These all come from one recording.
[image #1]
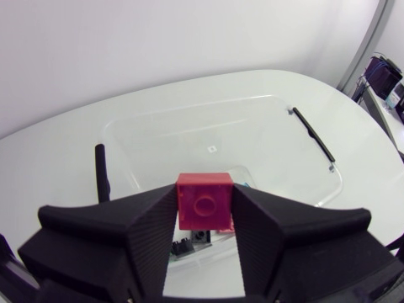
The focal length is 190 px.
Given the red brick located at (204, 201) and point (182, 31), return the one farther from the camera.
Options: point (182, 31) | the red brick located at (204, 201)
point (182, 31)
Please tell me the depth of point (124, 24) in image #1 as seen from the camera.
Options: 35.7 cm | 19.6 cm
35.7 cm
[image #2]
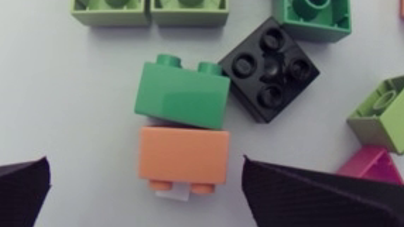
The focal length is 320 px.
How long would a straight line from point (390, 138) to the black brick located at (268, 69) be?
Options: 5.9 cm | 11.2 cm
5.9 cm
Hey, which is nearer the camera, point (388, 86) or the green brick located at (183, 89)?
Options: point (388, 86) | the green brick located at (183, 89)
the green brick located at (183, 89)
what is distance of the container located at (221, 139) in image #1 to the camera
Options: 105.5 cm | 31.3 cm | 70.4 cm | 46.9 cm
31.3 cm
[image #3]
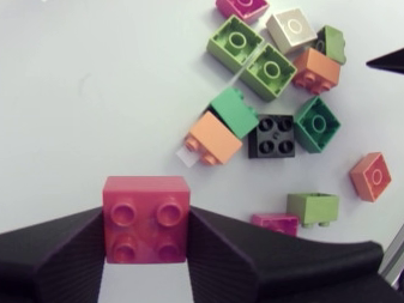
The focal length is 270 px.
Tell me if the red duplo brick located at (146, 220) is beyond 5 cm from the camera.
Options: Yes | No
Yes
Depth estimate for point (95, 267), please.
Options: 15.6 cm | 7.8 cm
7.8 cm
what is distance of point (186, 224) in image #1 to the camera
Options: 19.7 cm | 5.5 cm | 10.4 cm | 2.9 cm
10.4 cm
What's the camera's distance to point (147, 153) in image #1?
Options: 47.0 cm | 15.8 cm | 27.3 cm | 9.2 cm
27.3 cm
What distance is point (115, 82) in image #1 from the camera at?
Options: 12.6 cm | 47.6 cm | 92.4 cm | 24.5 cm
47.6 cm
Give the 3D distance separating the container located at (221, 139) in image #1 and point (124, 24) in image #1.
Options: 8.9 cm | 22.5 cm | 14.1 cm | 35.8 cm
35.8 cm
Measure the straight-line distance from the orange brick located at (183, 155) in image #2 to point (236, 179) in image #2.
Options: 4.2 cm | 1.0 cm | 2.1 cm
4.2 cm
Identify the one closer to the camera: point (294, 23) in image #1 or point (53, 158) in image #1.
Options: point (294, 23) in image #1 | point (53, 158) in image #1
point (53, 158) in image #1
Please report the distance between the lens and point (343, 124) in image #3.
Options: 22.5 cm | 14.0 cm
22.5 cm
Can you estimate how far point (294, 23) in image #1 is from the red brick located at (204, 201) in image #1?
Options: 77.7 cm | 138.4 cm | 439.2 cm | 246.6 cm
77.7 cm
